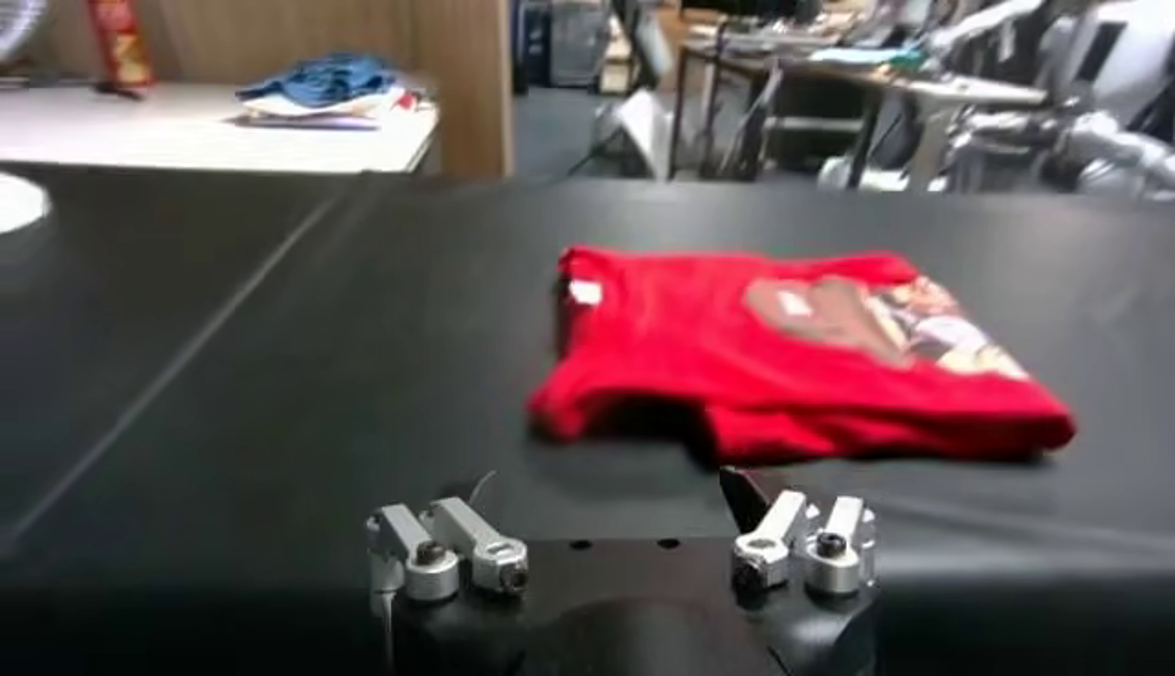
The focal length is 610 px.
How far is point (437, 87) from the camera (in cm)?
119.1
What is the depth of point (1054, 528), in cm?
28.3
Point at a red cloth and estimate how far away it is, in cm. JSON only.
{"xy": [827, 355], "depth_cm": 35.1}
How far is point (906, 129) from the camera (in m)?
2.873
